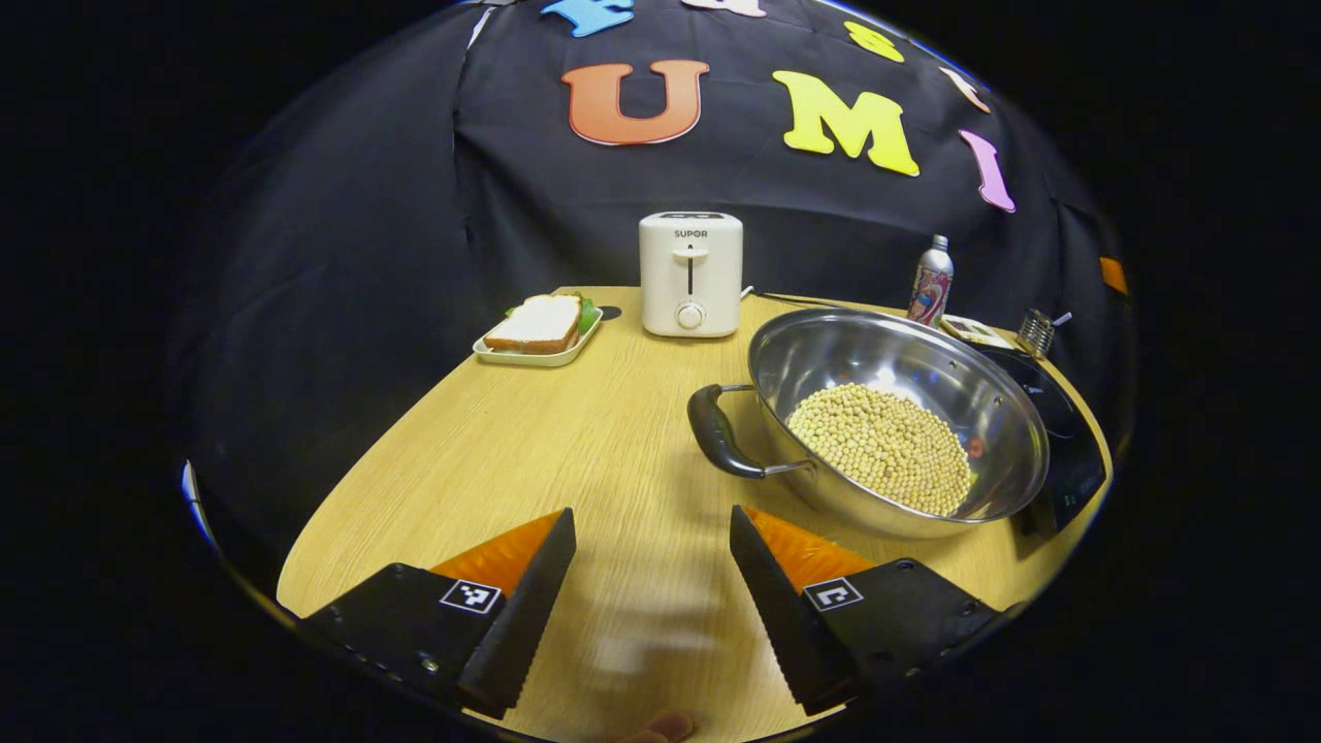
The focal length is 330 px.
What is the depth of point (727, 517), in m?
0.177
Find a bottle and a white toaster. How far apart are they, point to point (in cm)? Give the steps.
Bottle: at (933, 287), depth ≈ 33.7 cm
White toaster: at (689, 240), depth ≈ 30.0 cm
Difference across the image ≈ 36.6 cm
Depth difference = 33.7 - 30.0 = 3.7 cm
Distance = sqrt(difference across the image^2 + depth difference^2) = sqrt(36.6^2 + 3.7^2) = 36.8 cm
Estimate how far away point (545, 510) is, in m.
0.180
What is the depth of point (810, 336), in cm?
27.1
